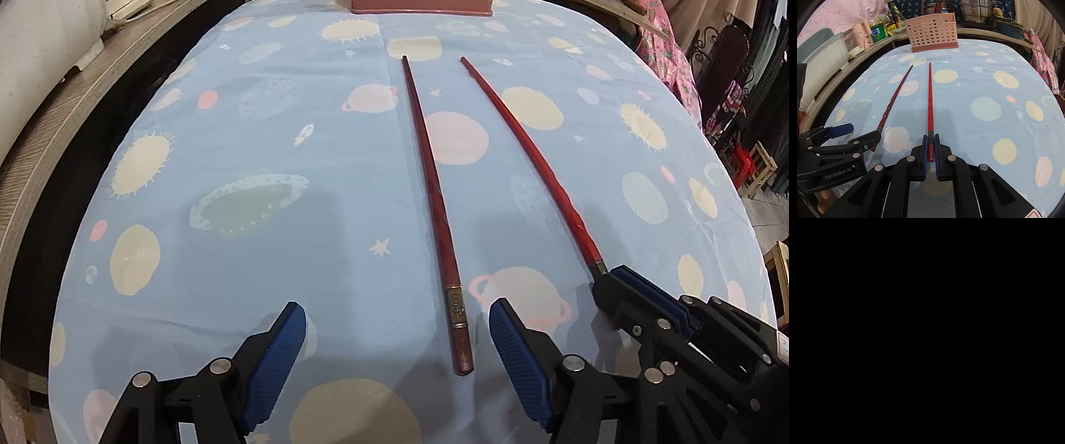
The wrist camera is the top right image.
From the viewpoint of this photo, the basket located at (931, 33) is 29.5 centimetres away.
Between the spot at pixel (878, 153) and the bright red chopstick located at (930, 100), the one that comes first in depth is the spot at pixel (878, 153).
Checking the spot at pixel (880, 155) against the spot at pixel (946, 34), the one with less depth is the spot at pixel (880, 155).
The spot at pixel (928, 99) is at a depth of 17.4 centimetres.
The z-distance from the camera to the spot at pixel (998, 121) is 12.6 centimetres.
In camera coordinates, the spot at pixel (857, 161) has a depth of 6.2 centimetres.
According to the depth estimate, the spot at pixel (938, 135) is 11.5 centimetres from the camera.
